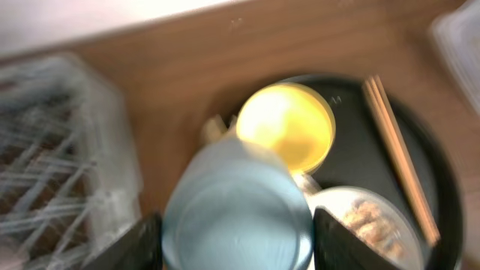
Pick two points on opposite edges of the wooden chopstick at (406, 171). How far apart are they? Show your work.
Actual size ≈ 24.6 cm
Endpoints: (369, 78), (435, 243)
Apparent size = √((435 - 369)² + (243 - 78)²) = 178 px
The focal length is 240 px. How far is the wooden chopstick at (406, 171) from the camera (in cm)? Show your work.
Distance = focal length · actual size / apparent size = 240 · 24.6 / 178 = 33.2 cm
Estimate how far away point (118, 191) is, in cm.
28.1
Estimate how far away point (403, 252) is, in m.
0.322
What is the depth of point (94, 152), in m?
0.263
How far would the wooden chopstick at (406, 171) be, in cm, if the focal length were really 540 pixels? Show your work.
Distance = focal length · actual size / apparent size = 540 · 24.6 / 178 = 74.6 cm
